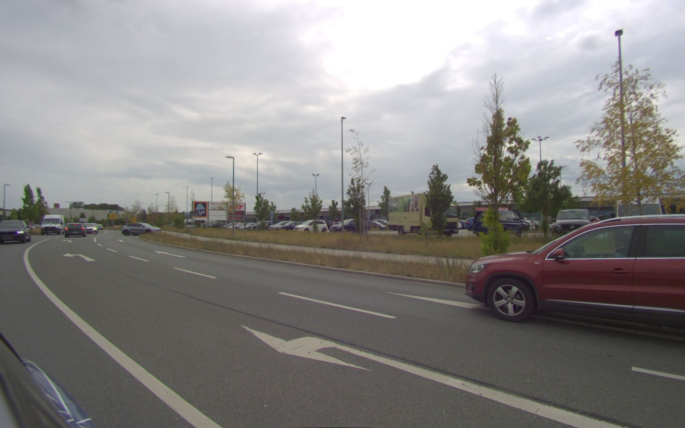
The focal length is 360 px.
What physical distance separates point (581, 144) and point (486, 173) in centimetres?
678

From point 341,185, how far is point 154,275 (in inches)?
908

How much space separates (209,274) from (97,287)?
3082 millimetres

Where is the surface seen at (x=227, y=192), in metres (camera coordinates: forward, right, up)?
(36.48, -11.23, 2.05)

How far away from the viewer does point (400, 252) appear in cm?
1707

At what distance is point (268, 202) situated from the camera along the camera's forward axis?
46.6 m

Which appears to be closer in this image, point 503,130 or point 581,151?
point 503,130

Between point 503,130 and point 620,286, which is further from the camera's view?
point 503,130

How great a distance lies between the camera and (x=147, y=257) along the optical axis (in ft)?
55.0

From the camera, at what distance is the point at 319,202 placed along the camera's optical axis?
35.2 m

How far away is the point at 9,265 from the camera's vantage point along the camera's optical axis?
507 inches

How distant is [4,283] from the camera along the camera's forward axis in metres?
8.99

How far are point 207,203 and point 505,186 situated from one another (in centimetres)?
5016

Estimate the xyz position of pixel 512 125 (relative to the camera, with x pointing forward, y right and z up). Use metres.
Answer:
(9.57, 4.72, 2.28)

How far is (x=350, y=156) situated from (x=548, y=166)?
11.2 m

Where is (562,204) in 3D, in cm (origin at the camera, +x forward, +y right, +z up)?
(1948, 1235, 46)

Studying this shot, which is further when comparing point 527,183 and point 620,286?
point 527,183

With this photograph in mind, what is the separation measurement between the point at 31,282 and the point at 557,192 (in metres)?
22.4

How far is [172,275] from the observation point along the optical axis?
1057 centimetres

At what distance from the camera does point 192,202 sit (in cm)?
5639

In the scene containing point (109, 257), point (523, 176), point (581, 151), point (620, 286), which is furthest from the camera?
point (109, 257)

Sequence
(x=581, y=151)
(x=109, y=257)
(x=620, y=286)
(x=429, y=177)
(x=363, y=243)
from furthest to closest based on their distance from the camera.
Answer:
(x=429, y=177) → (x=363, y=243) → (x=109, y=257) → (x=581, y=151) → (x=620, y=286)

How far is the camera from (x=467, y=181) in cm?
1036
